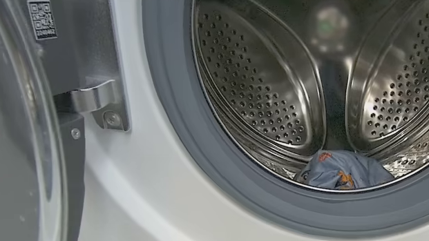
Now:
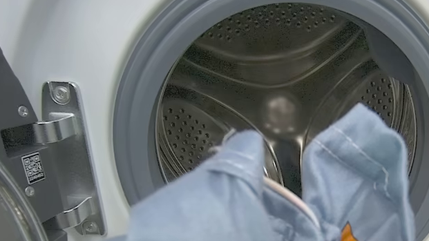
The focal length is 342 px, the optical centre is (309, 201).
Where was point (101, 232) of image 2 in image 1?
[124, 127]
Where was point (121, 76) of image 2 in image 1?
out of view
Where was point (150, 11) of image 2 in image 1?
out of view
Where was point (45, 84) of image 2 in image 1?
out of view
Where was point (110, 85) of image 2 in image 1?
out of view
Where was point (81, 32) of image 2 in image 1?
out of view
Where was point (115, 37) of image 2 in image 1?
out of view
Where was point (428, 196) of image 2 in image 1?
out of view
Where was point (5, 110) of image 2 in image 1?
out of view
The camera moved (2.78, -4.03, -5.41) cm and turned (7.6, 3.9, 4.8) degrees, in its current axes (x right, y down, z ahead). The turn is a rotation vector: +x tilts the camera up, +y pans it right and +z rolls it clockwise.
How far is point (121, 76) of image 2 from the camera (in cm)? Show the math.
Same point in image 1: out of view, so can't triangulate
Depth ~ 26.7 cm
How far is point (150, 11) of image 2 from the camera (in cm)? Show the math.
Same point in image 1: out of view, so can't triangulate
Depth ~ 25.0 cm
